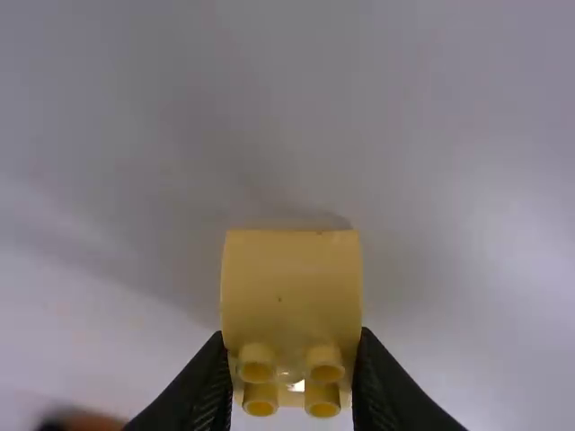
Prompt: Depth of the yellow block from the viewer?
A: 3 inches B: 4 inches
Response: A

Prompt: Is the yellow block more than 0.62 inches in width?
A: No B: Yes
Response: B

